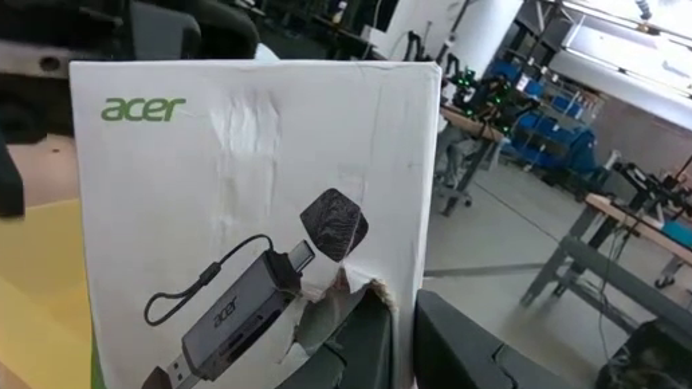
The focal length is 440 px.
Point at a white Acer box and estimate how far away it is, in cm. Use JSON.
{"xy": [271, 154], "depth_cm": 9.6}
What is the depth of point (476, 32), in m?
4.199
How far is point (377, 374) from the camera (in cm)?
6.7
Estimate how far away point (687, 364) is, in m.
2.095
